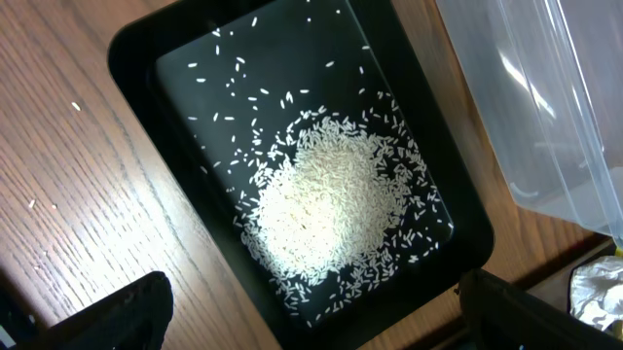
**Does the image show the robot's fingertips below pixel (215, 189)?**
yes

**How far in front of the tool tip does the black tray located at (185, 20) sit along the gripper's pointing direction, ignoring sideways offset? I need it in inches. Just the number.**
6.4

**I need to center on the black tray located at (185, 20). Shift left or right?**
left

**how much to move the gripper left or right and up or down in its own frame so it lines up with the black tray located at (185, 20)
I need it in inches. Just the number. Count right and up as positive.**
[-3.4, 2.9]

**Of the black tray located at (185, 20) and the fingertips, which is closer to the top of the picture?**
the black tray located at (185, 20)

